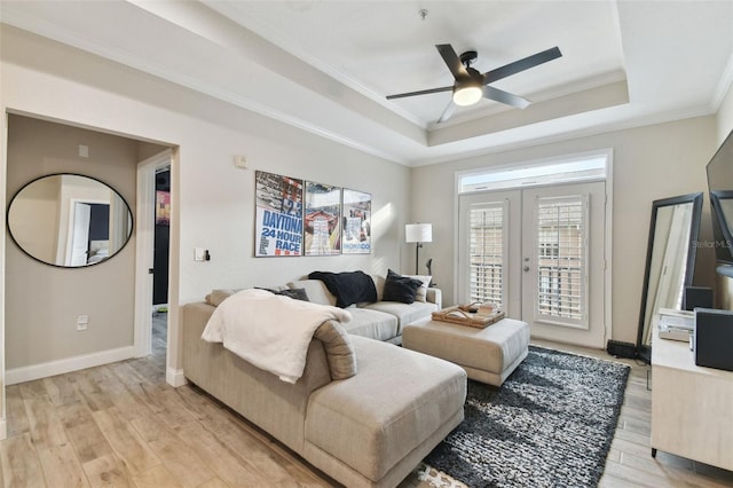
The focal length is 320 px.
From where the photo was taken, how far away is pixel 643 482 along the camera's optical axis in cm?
169

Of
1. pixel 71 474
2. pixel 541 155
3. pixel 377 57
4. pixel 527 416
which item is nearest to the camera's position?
pixel 71 474

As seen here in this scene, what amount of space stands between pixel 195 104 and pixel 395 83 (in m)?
1.98

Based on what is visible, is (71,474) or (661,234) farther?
(661,234)

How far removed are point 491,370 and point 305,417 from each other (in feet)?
5.39

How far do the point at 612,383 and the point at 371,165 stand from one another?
12.4 ft

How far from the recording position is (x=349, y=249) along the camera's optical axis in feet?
14.7

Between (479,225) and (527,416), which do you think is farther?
(479,225)

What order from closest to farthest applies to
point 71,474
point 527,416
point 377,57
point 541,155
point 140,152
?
point 71,474 < point 527,416 < point 377,57 < point 140,152 < point 541,155

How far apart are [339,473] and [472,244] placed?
3.91m

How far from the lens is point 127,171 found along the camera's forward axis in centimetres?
346

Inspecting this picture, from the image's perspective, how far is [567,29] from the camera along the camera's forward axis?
2.55 metres

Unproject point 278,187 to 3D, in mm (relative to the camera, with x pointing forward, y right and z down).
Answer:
(3547, -969, -627)

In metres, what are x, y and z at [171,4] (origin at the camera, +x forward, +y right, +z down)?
(2.10, -1.28, -1.57)

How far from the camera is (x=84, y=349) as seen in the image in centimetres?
316

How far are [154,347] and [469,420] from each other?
3.56m

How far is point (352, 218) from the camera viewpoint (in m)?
4.50

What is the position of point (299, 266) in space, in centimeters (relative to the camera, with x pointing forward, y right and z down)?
(379, -79, 26)

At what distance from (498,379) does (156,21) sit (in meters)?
3.57

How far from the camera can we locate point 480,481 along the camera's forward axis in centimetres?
166

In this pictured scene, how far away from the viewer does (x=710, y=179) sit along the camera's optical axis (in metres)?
2.54

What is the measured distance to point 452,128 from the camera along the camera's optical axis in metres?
4.39

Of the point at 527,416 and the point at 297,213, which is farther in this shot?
the point at 297,213
